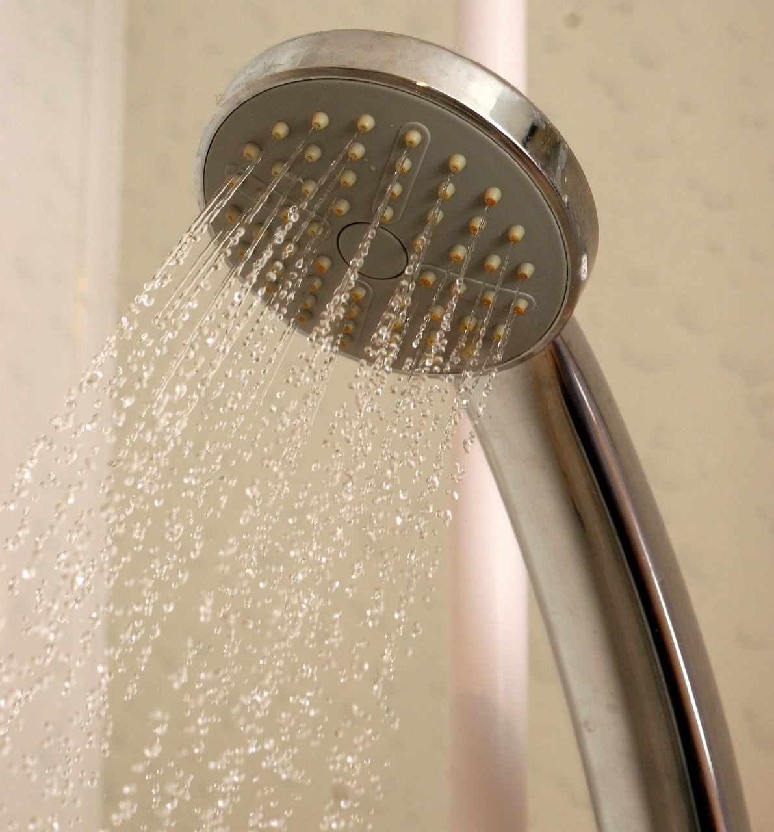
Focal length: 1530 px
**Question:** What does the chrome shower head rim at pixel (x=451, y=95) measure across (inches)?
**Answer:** 3.3

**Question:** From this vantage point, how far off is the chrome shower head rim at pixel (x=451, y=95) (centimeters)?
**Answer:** 35.5

